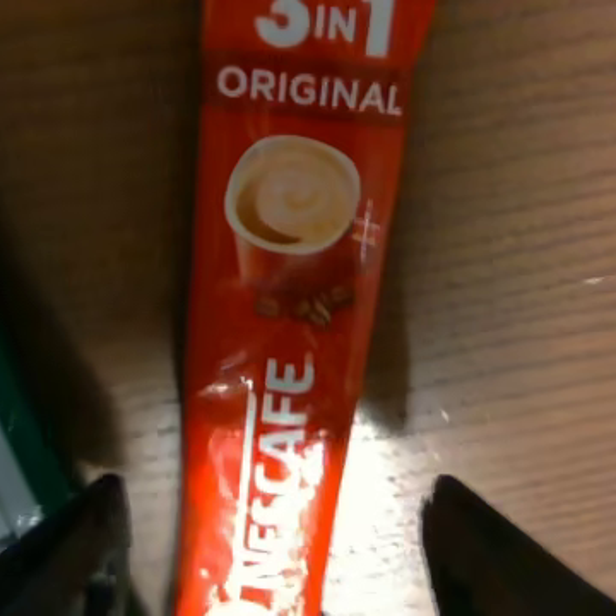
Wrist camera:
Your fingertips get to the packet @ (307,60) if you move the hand 0.5 cm to the right, 6.9 cm up and 0.7 cm forward.
